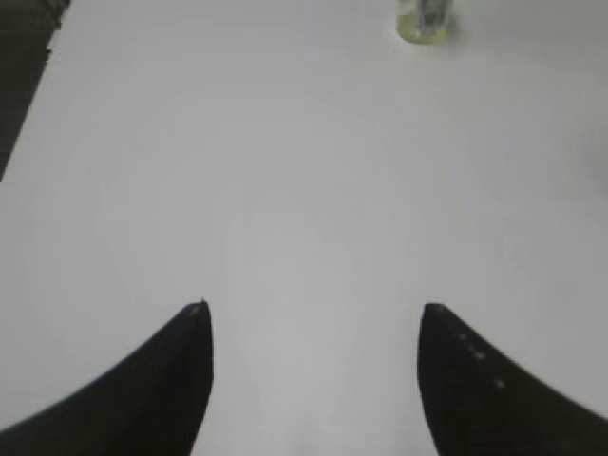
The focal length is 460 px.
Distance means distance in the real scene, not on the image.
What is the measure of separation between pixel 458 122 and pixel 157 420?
1.311ft

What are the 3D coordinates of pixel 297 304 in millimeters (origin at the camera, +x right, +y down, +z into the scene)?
(-7, 68, 352)

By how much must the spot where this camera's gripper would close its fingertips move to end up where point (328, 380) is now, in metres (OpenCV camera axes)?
(0.012, 0.082, 0.202)

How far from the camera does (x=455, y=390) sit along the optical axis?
93 mm

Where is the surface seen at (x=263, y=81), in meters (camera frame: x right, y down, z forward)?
(-0.044, -0.136, 0.476)

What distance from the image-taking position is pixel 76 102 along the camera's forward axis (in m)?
0.485

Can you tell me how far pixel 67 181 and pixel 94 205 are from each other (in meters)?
0.042

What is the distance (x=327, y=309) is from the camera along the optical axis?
13.69 inches

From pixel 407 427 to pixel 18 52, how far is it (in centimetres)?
170.2

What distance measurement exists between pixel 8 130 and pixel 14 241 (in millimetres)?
1150

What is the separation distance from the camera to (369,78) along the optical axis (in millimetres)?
464

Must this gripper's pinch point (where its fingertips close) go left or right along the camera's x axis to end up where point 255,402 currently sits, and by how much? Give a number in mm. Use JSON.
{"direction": "left", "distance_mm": 37}

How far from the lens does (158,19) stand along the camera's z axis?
0.541m

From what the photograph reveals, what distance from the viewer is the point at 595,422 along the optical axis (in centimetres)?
6.9

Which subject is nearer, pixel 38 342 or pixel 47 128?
pixel 38 342

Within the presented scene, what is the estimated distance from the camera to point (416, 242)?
0.369 metres

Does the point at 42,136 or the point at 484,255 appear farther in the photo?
the point at 42,136

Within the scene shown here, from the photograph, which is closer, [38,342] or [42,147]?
[38,342]

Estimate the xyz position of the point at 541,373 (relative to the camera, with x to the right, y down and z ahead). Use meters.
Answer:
(0.156, 0.105, 0.312)

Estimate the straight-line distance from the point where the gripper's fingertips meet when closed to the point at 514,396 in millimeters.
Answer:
54

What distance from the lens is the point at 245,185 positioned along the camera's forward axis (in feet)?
1.351

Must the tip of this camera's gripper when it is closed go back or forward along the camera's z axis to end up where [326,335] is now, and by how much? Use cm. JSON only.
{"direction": "forward", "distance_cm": 21.8}

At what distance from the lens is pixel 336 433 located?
0.305 metres

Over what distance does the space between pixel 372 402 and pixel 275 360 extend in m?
0.073

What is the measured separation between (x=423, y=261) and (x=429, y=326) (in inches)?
10.24
